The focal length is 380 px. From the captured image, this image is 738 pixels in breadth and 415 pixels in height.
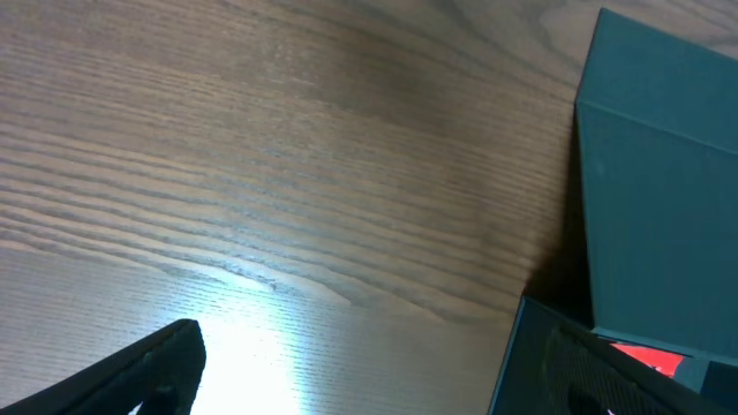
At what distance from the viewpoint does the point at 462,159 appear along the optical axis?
0.961 ft

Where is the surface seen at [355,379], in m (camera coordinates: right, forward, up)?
(-0.013, 0.292, -0.134)

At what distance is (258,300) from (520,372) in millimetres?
209

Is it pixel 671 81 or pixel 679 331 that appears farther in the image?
pixel 671 81

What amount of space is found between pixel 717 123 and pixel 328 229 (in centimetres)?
35.1

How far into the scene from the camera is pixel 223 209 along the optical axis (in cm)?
26.9

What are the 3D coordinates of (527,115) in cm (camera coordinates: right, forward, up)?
(12.4, 29.8, 7.4)

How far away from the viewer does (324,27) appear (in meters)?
0.27

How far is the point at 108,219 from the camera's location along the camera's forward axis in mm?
258

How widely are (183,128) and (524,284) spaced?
28.7 cm

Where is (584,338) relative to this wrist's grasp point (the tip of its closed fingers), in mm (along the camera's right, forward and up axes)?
(47, -14, 5)

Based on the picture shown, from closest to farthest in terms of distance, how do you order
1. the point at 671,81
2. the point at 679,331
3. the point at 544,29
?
the point at 679,331, the point at 544,29, the point at 671,81

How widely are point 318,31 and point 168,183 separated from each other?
152 millimetres

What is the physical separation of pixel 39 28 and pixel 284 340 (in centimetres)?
26.9

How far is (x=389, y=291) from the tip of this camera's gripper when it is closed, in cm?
19.9

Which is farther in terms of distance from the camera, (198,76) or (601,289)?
(198,76)

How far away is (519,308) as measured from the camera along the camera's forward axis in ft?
1.01

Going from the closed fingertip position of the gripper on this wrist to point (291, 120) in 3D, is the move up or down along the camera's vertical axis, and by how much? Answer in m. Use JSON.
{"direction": "up", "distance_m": 0.098}

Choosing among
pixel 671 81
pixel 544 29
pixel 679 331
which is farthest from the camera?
pixel 671 81

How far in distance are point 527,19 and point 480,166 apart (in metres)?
0.12

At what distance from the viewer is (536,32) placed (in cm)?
29.5

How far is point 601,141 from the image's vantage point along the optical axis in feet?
0.97

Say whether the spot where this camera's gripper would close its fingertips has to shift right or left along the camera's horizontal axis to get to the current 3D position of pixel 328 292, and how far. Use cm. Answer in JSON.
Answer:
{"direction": "left", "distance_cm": 3.3}

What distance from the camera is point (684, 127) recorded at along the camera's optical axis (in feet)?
1.05

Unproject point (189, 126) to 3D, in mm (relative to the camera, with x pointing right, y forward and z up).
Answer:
(-128, 262, 58)

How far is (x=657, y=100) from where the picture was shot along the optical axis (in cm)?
31.5

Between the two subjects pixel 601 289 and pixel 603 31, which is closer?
pixel 601 289
